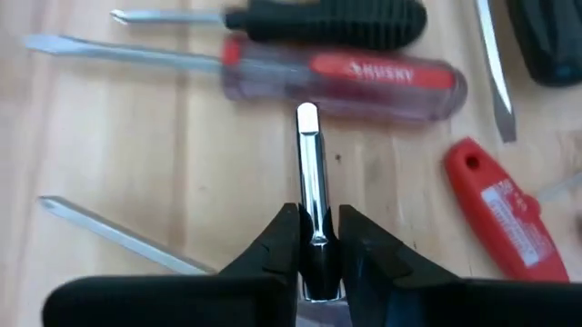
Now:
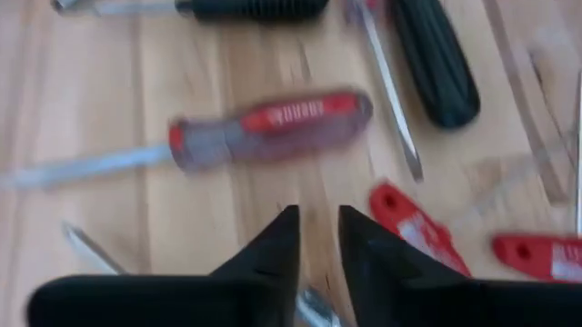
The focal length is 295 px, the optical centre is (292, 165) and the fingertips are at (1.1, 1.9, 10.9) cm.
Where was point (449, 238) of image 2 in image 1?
[538, 212]
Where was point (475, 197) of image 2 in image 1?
[567, 171]
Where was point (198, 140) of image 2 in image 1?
[254, 70]
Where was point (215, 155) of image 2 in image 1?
[272, 92]
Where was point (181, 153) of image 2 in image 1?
[230, 79]
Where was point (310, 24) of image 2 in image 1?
out of view
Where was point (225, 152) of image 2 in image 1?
[284, 91]
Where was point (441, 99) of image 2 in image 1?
[559, 46]
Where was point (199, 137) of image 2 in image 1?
[255, 67]
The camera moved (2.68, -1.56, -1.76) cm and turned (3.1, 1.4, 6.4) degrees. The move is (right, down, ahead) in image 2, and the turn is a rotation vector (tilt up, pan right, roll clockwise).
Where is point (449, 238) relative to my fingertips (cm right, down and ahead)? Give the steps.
Same point in image 1: (538, 212)
Lens distortion: small
Corrected for the turn = (538, 212) rotated by (-3.1, -1.4, -6.4) degrees = (532, 200)
Disparity in x = 532 - 449 = 83 px
Pixels from centre = 532 - 292 = 240 px
Depth = (focal length * move right - pixels from centre * move ahead) / disparity = (295 * 2.68 - 240 * (-1.76)) / 83 = (790.6 - (-422.4)) / 83 = 1213 / 83 = 14.6 cm
Right of the camera ~ 7.9 cm
Down from the camera ~ 3.7 cm
From the fingertips = (right, down, depth) - fingertips = (7.9, 3.7, 14.6) - (1.1, 1.9, 10.9) = (6.8, 1.8, 3.7) cm
If I closed now, would that point be between the fingertips? no
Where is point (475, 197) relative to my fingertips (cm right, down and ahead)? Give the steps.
Same point in image 1: (567, 171)
Lens distortion: small
Corrected for the turn = (567, 171) rotated by (-3.1, -1.4, -6.4) degrees = (554, 157)
Disparity in x = 554 - 475 = 79 px
Pixels from centre = 554 - 292 = 262 px
Depth = (focal length * move right - pixels from centre * move ahead) / disparity = (295 * 2.68 - 262 * (-1.76)) / 79 = (790.6 - (-461.12)) / 79 = 1251.72 / 79 = 15.8 cm
Right of the camera = (x - centre x) * depth / focal length = (475 - 292) * 15.8 / 295 = 9.8 cm
Down from the camera = (y - centre y) * depth / focal length = (197 - 165) * 15.8 / 295 = 1.7 cm
From the fingertips = (right, down, depth) - fingertips = (9.8, 1.7, 15.8) - (1.1, 1.9, 10.9) = (8.7, -0.2, 4.9) cm
If I closed now, would that point be between the fingertips? no
